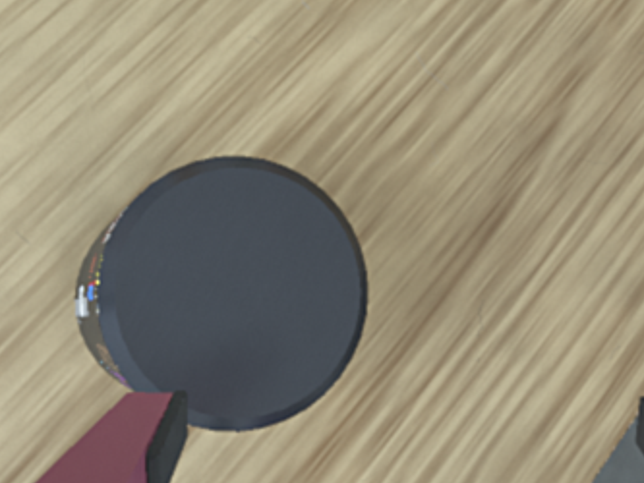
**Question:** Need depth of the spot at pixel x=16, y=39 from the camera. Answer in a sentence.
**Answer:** Looking through the camera, the spot at pixel x=16, y=39 is about 33.1 cm away.

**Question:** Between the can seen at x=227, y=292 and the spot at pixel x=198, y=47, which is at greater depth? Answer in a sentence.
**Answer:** Of the two, the can seen at x=227, y=292 and the spot at pixel x=198, y=47, the farther is the spot at pixel x=198, y=47.

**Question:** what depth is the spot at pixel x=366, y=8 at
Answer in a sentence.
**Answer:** Along the camera's viewing axis, the spot at pixel x=366, y=8 is 37.5 cm out.

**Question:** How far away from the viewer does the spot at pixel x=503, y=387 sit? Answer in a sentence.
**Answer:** The spot at pixel x=503, y=387 has a depth from the camera of 38.2 cm.

